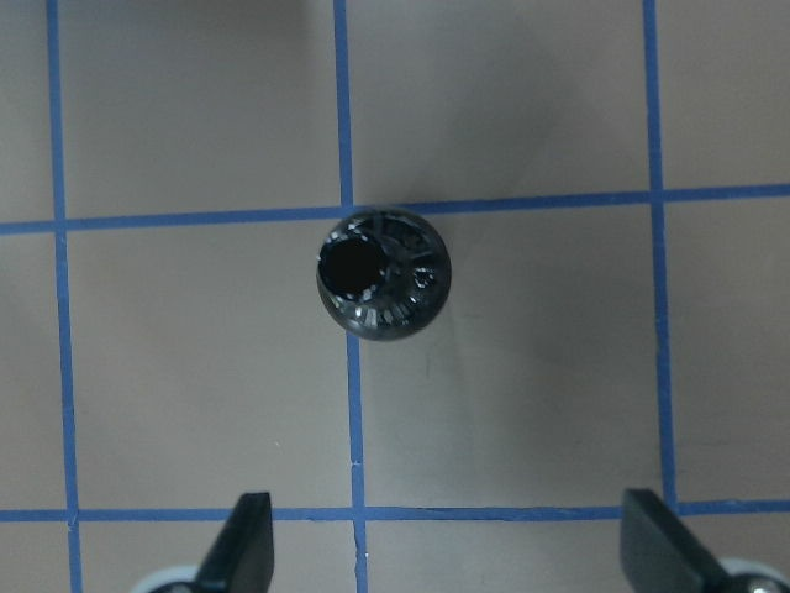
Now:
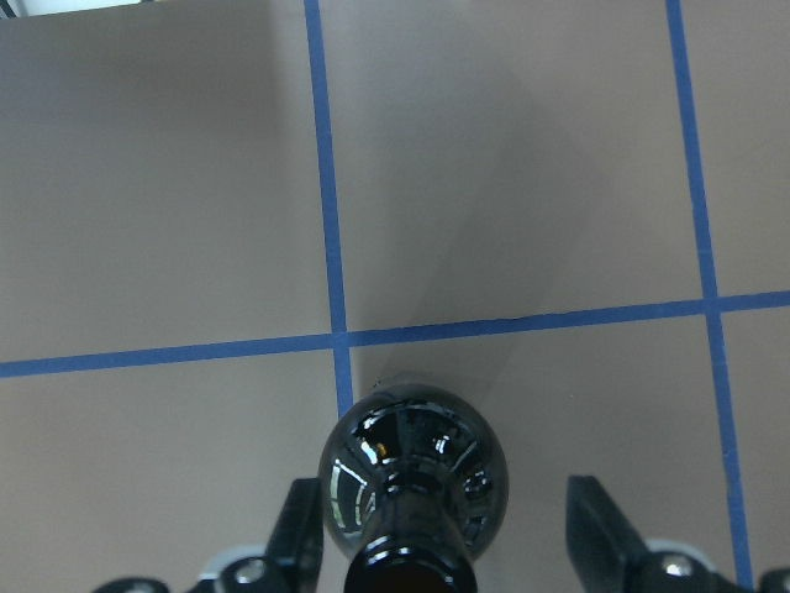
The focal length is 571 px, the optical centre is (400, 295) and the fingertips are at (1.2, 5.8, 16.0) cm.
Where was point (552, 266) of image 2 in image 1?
[525, 158]
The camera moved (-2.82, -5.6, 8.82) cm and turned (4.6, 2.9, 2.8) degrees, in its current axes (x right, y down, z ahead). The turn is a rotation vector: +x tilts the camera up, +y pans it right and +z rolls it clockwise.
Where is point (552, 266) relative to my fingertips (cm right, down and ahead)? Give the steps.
Same point in image 1: (525, 158)
Lens distortion: small
Corrected for the turn = (525, 158) rotated by (-4.6, -2.9, -2.8) degrees = (488, 202)
Disparity in x = 488 - 552 = -64 px
Pixels from centre = 488 - 400 = 88 px
Depth = (focal length * move right - pixels from centre * move ahead) / disparity = (571 * (-2.82) - 88 * 8.82) / (-64) = (-1610.22 - 776.16) / (-64) = -2386.38 / (-64) = 37.3 cm
Right of the camera = (x - centre x) * depth / focal length = (552 - 400) * 37.3 / 571 = 9.9 cm
Down from the camera = (y - centre y) * depth / focal length = (266 - 295) * 37.3 / 571 = -1.9 cm
Offset = (right, down, depth) - fingertips = (9.9, -1.9, 37.3) - (1.2, 5.8, 16.0) = (8.7, -7.7, 21.3) cm
Between the fingers? no
